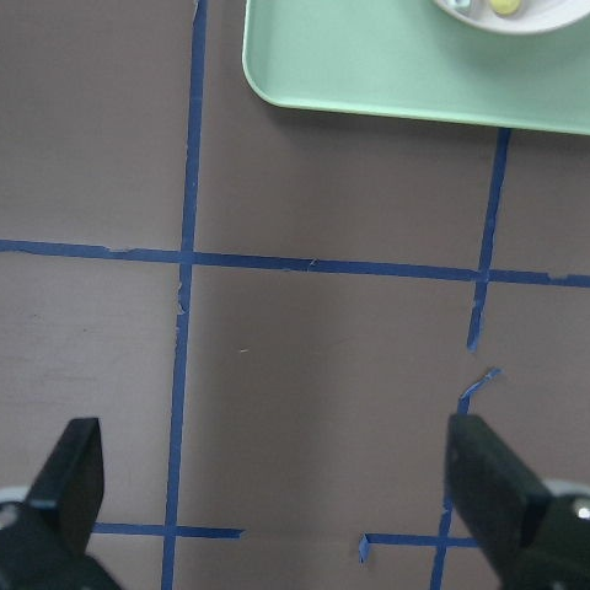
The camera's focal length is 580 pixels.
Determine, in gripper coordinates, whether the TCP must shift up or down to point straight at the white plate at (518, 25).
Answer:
up
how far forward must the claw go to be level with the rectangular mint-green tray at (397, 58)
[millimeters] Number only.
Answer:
308
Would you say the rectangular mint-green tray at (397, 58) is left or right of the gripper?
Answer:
right
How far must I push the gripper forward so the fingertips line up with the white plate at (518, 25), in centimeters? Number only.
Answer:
30.5
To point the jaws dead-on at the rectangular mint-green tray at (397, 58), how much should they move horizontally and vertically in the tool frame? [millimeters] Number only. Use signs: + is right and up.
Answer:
[105, 154]
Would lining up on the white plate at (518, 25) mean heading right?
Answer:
Yep.
